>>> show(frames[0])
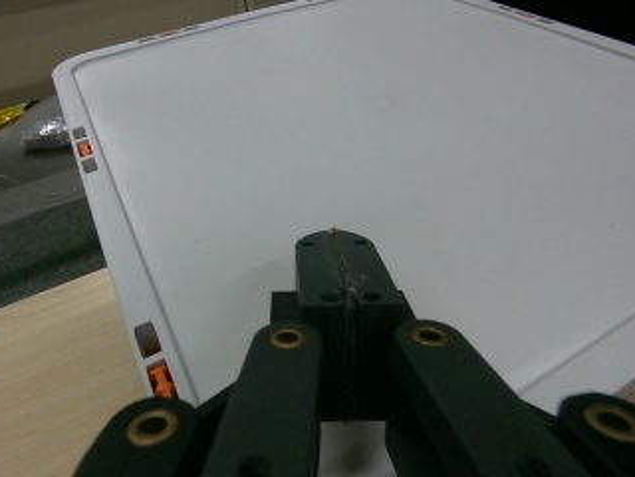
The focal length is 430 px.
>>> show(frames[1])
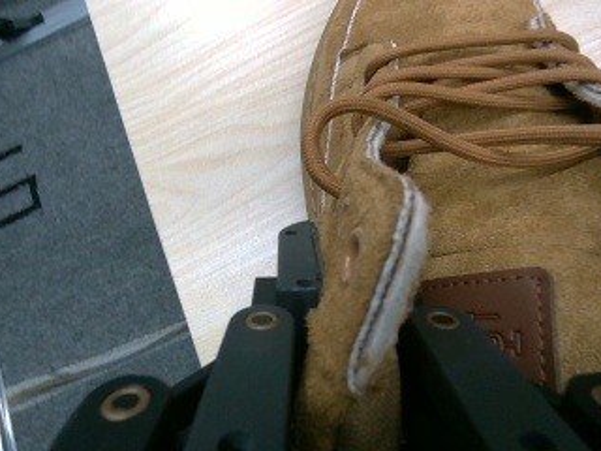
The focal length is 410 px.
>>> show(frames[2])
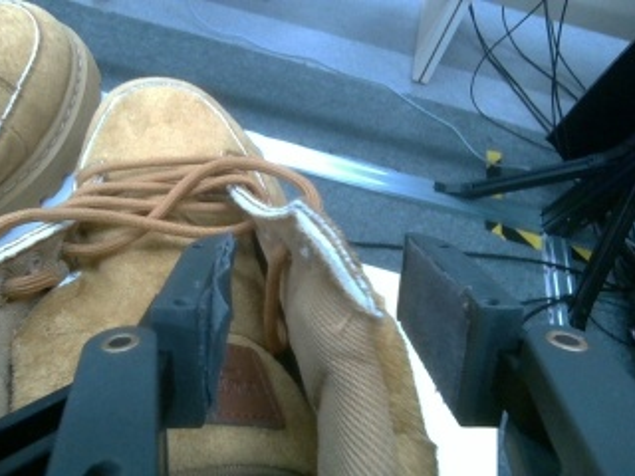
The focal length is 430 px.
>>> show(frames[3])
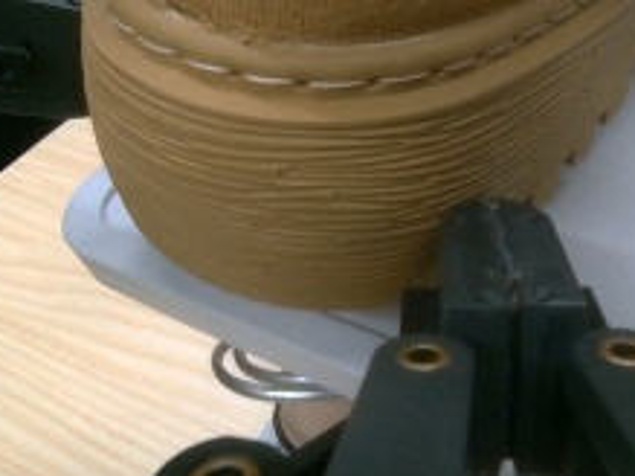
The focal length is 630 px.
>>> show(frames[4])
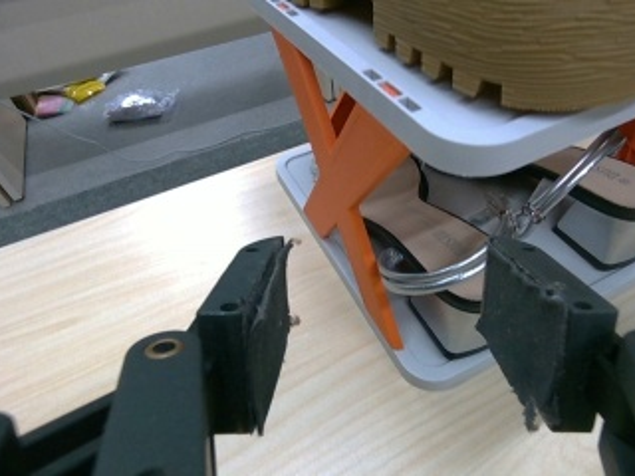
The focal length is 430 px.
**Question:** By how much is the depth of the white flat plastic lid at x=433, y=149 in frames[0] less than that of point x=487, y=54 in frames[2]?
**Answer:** 161.8 cm.

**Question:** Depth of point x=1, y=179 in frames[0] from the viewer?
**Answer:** Around 154.1 cm.

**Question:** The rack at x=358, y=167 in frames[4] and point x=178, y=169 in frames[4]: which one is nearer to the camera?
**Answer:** The rack at x=358, y=167 in frames[4].

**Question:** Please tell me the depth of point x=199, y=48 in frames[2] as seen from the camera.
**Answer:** Around 150.7 cm.

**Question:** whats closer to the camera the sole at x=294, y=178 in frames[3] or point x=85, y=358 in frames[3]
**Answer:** The sole at x=294, y=178 in frames[3].

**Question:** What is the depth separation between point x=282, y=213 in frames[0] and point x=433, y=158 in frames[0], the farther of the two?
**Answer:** Around 2.8 cm.

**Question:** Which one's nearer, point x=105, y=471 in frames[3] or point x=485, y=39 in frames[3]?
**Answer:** Point x=485, y=39 in frames[3].

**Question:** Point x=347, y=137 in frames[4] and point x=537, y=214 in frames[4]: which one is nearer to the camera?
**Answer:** Point x=347, y=137 in frames[4].

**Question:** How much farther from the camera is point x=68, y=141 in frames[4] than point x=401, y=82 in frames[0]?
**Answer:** 160.1 cm.

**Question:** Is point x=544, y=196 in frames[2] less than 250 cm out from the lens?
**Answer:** Yes.

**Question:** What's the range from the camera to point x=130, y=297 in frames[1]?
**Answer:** Around 90.9 cm.

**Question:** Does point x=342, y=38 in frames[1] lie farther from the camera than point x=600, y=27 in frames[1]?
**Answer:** No.

